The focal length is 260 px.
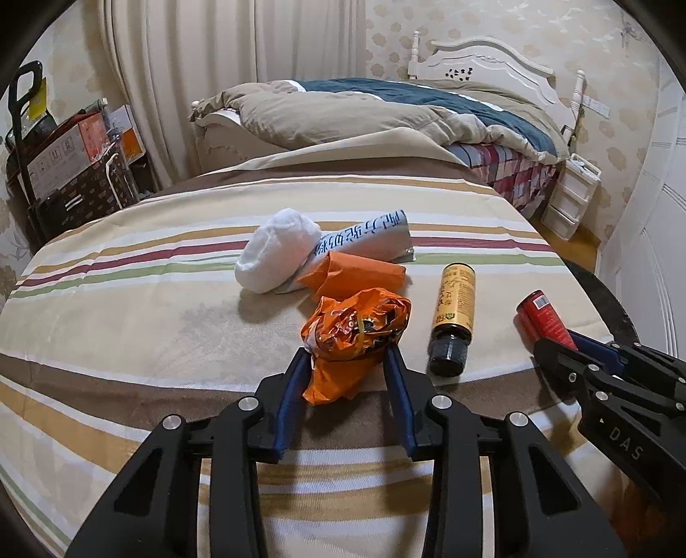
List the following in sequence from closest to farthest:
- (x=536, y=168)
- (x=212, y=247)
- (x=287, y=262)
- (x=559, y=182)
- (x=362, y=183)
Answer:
(x=287, y=262), (x=212, y=247), (x=362, y=183), (x=536, y=168), (x=559, y=182)

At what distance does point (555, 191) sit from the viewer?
124.2 cm

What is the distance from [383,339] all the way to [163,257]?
7.76 inches

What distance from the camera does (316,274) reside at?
14.0 cm

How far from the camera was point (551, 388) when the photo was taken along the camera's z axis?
0.381ft

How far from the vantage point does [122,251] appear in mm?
197

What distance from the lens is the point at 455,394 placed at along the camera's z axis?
0.120 m

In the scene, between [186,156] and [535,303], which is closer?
[535,303]

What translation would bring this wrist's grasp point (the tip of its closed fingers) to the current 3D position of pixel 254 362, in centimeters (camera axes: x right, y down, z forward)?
(-4.8, 0.5, 0.1)

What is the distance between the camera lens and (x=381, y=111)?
14.62 inches

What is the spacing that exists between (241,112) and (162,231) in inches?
23.47

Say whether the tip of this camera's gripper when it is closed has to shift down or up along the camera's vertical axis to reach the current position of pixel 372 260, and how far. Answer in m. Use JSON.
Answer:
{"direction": "up", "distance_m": 0.050}

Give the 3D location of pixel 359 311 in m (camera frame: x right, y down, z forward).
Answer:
(0.006, 0.010, 0.107)

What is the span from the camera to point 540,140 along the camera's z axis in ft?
2.515

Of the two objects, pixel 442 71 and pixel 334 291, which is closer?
pixel 334 291

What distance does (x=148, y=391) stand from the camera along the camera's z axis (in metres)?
0.113

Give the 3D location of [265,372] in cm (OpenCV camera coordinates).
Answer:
(-4.1, 4.4, 12.9)

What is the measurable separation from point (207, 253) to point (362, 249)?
127 mm

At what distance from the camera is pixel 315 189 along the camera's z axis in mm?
257

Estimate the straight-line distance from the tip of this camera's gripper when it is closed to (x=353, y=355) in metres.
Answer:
0.029

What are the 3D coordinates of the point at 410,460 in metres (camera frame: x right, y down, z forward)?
(0.030, 0.079, 0.099)

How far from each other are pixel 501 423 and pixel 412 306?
0.328ft

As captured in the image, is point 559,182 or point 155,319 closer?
point 155,319

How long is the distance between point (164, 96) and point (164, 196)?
5.185ft

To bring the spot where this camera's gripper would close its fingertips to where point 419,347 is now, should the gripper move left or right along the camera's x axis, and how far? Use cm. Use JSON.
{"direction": "right", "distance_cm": 4.2}

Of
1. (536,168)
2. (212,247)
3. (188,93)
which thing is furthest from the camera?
(188,93)

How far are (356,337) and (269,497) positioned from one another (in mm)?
84
